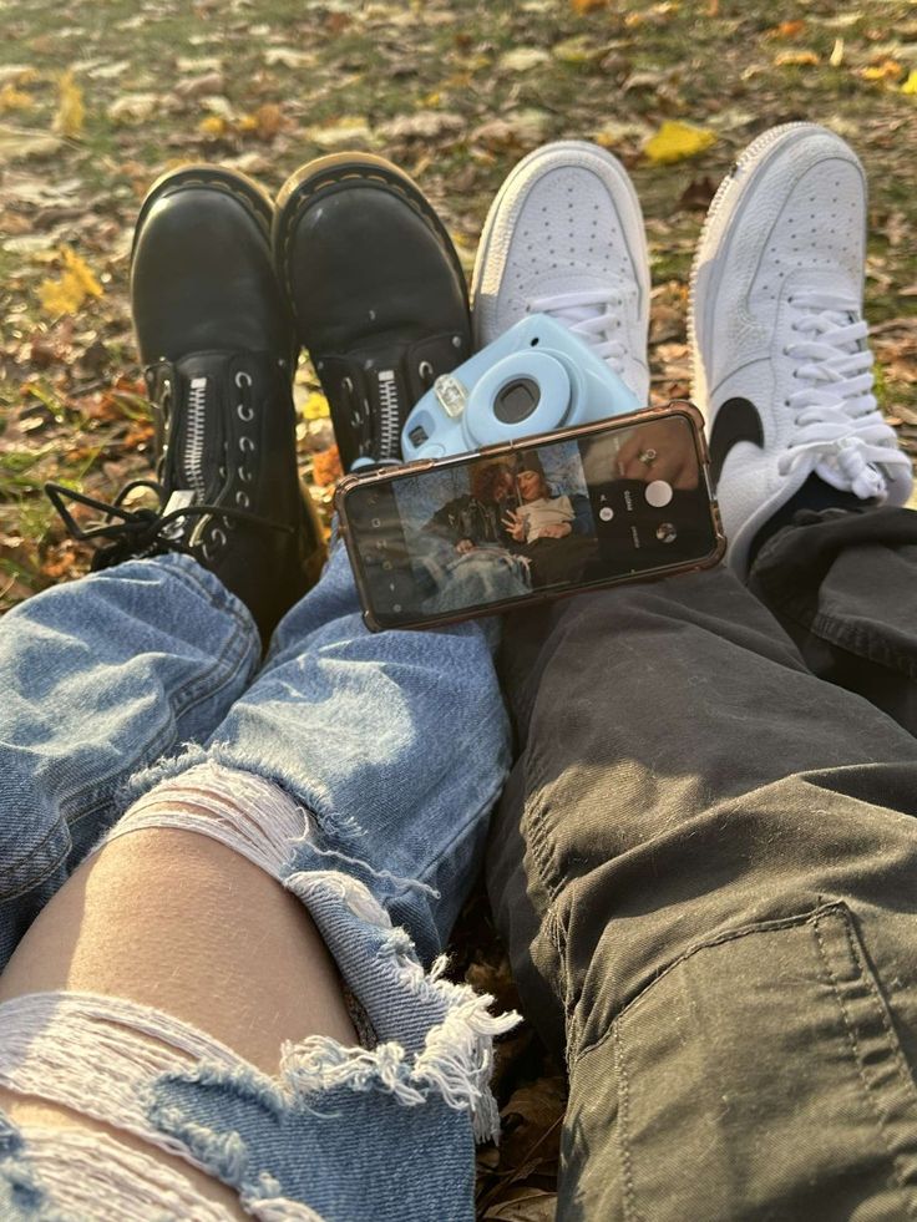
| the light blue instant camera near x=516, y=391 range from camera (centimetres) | 77.1 |
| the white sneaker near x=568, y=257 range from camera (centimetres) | 89.2 |
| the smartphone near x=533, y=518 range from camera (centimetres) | 71.7 |
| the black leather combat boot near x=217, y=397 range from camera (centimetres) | 85.7 |
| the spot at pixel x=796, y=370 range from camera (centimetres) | 84.9 |
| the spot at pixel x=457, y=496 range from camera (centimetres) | 71.9 |
